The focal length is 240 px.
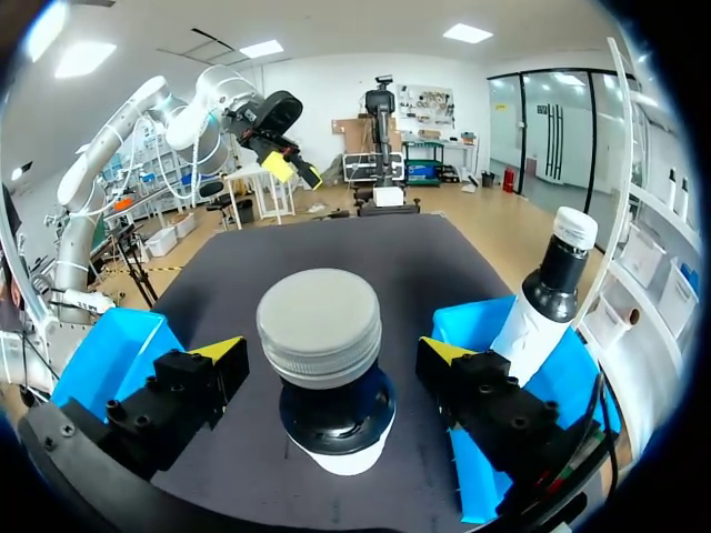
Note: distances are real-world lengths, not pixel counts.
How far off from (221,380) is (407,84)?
4.589 m

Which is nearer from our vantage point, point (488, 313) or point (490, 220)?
point (488, 313)

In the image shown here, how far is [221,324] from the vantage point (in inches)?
12.74

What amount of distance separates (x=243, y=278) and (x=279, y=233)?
0.190 m

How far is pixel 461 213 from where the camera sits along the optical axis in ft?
8.338

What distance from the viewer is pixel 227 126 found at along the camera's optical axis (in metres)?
0.332

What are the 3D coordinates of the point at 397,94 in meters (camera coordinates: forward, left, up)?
(3.312, -0.962, 2.909)

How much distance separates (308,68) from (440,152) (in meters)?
2.789

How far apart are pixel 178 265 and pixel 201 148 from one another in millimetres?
2154

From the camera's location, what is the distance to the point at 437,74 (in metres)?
3.025

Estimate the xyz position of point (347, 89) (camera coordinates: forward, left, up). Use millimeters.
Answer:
(3262, -81, 2932)

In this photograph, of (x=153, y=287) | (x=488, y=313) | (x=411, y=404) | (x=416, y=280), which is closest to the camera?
(x=411, y=404)

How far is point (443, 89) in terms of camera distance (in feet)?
10.421

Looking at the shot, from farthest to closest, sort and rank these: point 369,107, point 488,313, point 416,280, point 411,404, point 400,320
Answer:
1. point 369,107
2. point 416,280
3. point 400,320
4. point 488,313
5. point 411,404

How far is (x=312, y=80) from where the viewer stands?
3152 mm

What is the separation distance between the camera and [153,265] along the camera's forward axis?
2.063m

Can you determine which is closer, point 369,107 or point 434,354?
point 434,354

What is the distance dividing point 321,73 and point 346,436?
14.645 ft

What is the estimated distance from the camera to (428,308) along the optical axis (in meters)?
0.330

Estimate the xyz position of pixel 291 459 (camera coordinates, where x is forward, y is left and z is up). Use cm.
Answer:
(16.1, 4.9, -19.2)

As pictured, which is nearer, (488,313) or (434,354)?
(434,354)

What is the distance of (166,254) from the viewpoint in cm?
224.5

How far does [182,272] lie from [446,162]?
14.981ft
